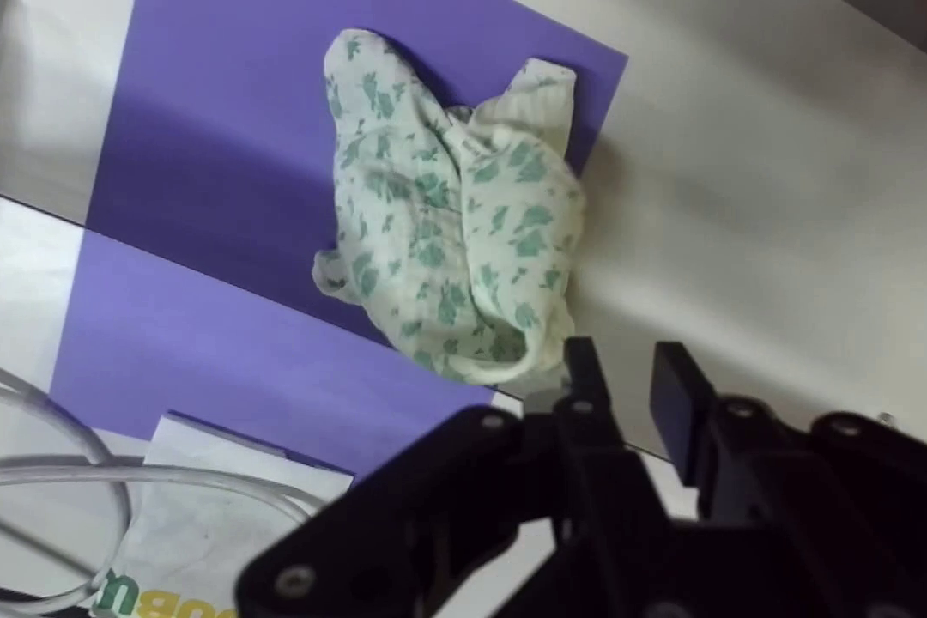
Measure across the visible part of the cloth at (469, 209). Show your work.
Actual span ≈ 13.4 cm
Edge pixels: (336, 202), (582, 216)
Apparent span = √((582 − 336)² + (216 − 202)²) = 246 px
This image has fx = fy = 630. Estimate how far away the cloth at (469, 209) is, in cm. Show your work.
Depth = focal length × actual span / apparent span = 630 × 13.4 / 246 = 34.3 cm
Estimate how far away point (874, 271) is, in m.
0.44
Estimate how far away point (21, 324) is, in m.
0.37
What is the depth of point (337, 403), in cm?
41.4
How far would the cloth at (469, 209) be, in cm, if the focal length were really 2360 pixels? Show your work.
Depth = focal length × actual span / apparent span = 2360 × 13.4 / 246 = 128.6 cm
